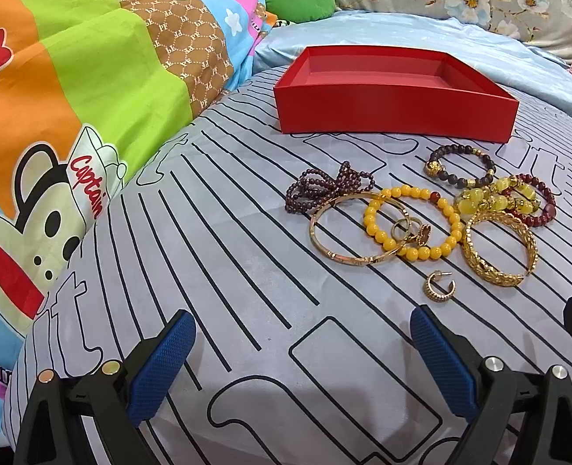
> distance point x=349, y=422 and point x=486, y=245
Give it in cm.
About 13.1 cm apart.
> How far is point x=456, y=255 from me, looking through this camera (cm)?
It's about 13.6 cm away.
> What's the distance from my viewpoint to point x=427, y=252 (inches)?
Around 5.4 in.
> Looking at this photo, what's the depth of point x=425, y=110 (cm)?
It's roughly 19.9 cm from the lens.
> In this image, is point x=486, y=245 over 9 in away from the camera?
No
